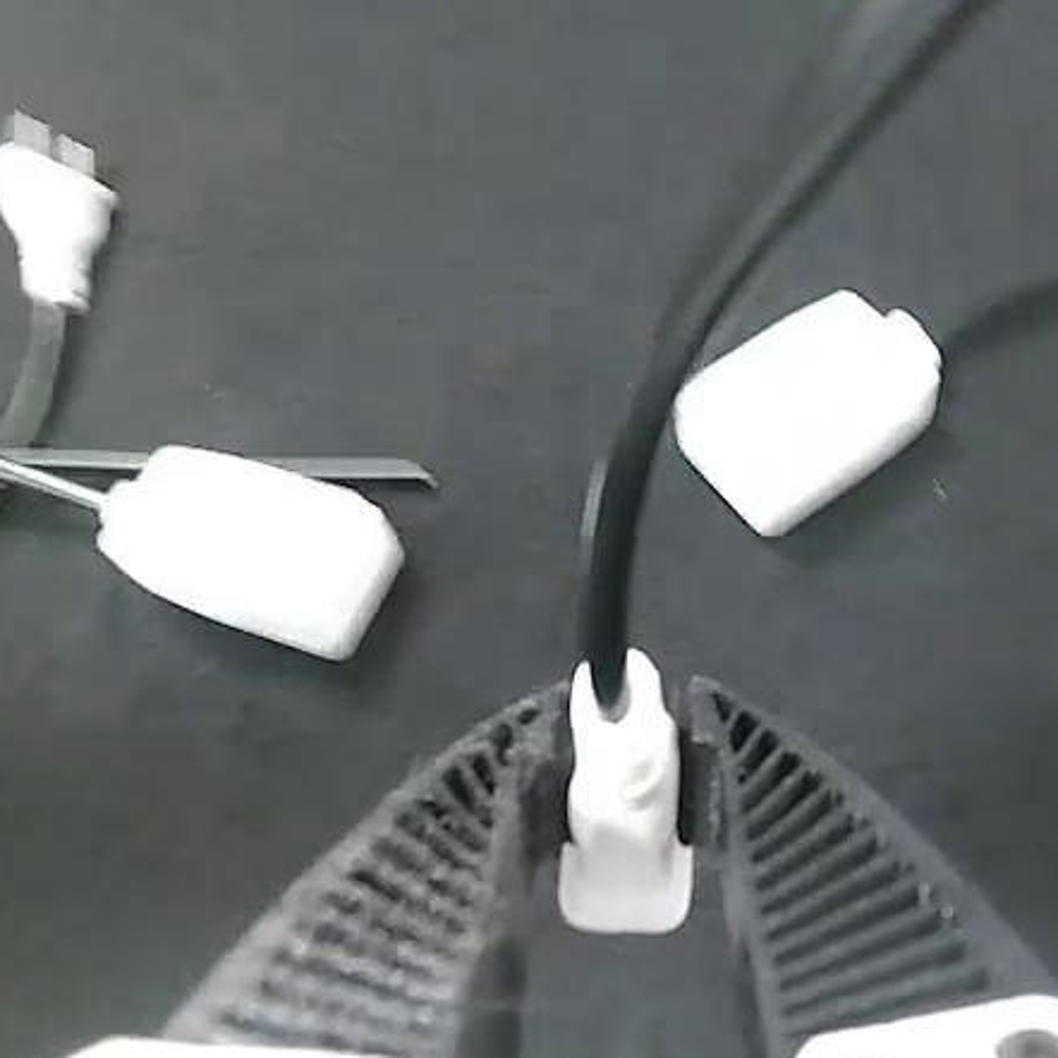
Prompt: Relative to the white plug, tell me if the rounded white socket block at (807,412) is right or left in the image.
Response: right

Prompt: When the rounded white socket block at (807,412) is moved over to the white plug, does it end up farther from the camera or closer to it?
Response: closer

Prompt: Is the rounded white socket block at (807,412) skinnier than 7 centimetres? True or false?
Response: true

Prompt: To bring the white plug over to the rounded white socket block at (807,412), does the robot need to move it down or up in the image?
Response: up

